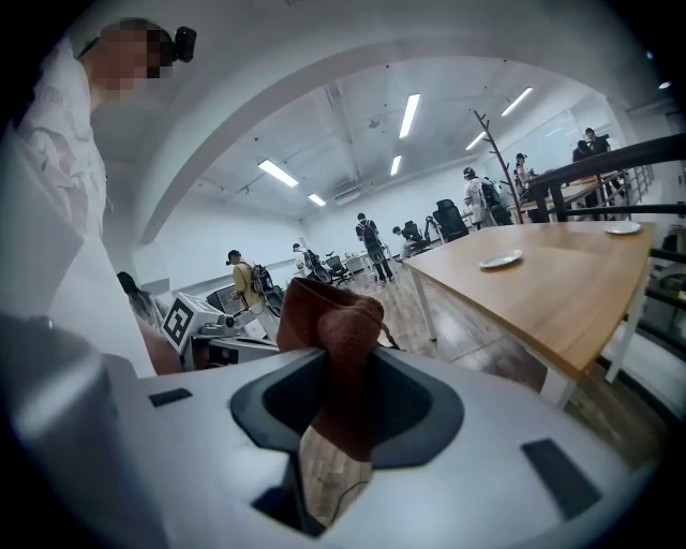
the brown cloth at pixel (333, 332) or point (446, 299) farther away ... point (446, 299)
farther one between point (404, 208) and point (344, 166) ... point (404, 208)
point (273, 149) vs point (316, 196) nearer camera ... point (273, 149)
